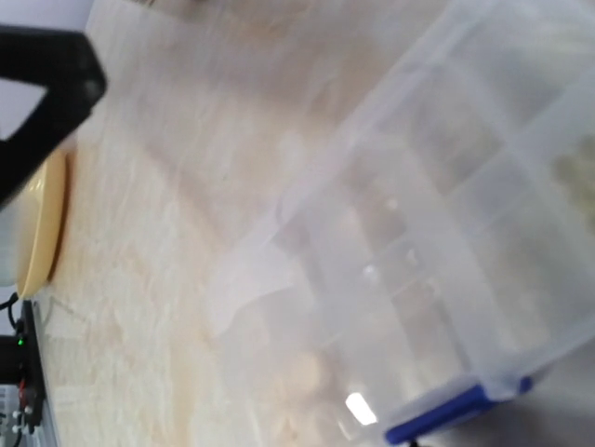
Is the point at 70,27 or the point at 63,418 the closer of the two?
the point at 63,418

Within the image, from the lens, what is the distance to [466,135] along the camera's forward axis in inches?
4.25

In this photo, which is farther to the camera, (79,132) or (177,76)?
(79,132)

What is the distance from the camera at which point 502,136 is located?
0.327 ft

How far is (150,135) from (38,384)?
35.5 centimetres

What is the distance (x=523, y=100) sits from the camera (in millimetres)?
96

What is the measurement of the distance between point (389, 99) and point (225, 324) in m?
0.10

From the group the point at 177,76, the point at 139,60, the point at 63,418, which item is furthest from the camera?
the point at 63,418

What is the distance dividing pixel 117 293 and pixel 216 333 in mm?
135

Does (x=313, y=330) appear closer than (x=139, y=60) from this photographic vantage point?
Yes

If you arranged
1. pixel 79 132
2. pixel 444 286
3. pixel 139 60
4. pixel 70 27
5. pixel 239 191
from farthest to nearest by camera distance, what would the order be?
pixel 70 27, pixel 79 132, pixel 139 60, pixel 239 191, pixel 444 286

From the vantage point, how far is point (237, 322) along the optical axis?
0.17 meters

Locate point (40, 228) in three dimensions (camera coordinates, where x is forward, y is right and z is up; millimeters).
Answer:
(440, -252, -5)

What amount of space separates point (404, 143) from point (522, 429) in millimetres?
75

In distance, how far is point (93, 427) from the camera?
308 mm

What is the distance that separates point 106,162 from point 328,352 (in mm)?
291

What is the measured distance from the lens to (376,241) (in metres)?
0.13

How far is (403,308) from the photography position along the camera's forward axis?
4.52 inches

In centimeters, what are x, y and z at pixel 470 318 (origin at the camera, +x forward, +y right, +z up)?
(9.9, 3.9, -2.1)

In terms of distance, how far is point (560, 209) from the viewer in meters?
0.09

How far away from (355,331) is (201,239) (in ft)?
0.34

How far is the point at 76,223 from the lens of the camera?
0.42 meters

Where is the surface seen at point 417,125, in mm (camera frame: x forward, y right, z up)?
(120, 33, 26)
